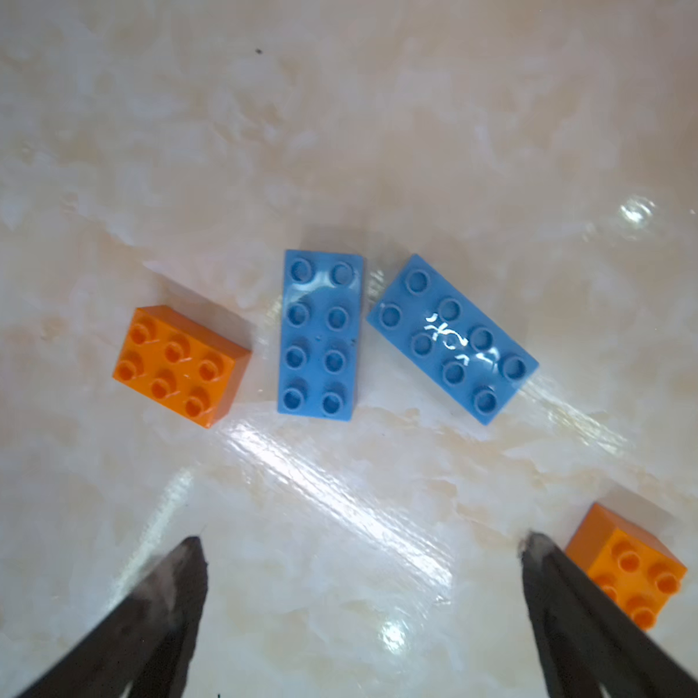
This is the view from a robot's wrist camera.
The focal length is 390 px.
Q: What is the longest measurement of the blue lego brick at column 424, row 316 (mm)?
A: Best guess, 63 mm.
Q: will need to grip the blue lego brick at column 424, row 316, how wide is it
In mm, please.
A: That'd be about 31 mm.
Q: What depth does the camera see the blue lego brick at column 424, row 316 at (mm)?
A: The camera is 154 mm from the blue lego brick at column 424, row 316.
